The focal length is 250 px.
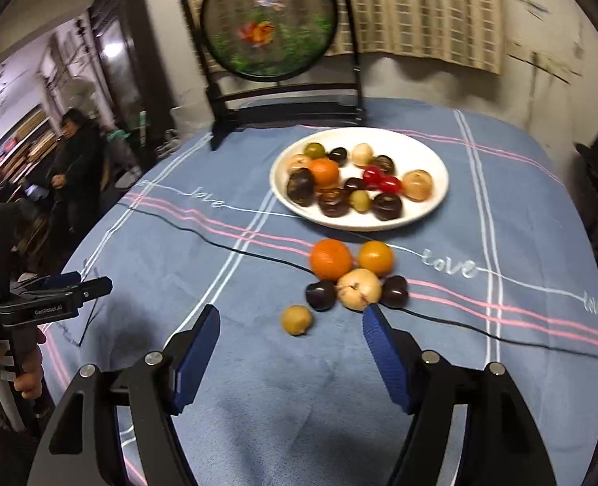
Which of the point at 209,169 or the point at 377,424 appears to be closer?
the point at 377,424

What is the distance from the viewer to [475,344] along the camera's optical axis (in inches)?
6.87

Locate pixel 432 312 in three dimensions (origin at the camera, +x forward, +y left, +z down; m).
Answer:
(0.211, -0.131, 0.067)

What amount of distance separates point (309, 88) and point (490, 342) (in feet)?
1.695

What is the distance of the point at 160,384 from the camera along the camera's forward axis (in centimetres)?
6.2

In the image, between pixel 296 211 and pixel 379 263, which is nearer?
pixel 379 263

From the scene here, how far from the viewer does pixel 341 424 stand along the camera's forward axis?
161 mm

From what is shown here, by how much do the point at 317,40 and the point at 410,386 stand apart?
519 mm

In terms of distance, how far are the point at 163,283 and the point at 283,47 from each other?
478mm

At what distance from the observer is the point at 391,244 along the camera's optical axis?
0.275m

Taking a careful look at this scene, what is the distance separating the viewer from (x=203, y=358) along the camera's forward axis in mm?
87

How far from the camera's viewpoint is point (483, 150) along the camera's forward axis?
343mm

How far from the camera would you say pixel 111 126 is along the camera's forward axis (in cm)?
140.0

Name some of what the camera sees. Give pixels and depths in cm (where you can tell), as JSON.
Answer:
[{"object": "black stand", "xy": [270, 28]}, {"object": "small yellow-green fruit", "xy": [296, 320], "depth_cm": 21.7}, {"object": "yellow-orange fruit", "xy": [375, 257], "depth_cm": 23.7}, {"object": "pale beige fruit", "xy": [359, 288], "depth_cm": 22.1}, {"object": "white oval plate", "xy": [438, 170], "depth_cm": 30.7}]

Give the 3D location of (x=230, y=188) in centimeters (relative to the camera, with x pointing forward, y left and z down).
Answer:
(40.6, 11.6, -9.4)

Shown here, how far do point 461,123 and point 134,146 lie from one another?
1939 millimetres

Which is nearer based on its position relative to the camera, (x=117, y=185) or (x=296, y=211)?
(x=296, y=211)

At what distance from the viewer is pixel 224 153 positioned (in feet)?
1.650
